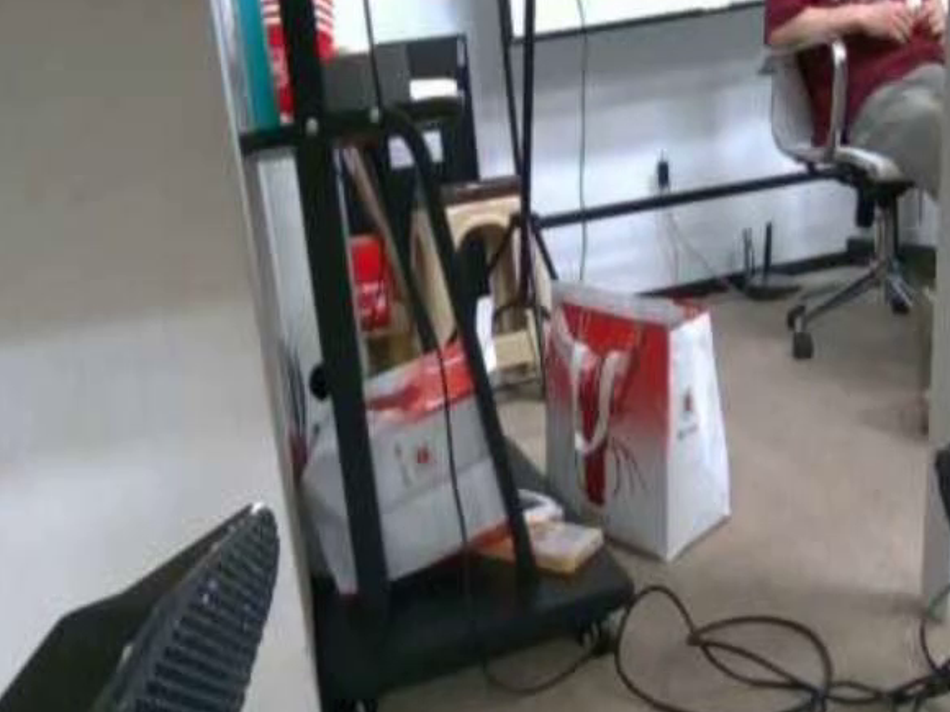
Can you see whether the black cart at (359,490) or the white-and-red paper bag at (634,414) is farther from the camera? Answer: white-and-red paper bag
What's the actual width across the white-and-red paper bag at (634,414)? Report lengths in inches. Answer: 12.3
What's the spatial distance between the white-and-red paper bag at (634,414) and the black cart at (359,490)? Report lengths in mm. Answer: 473
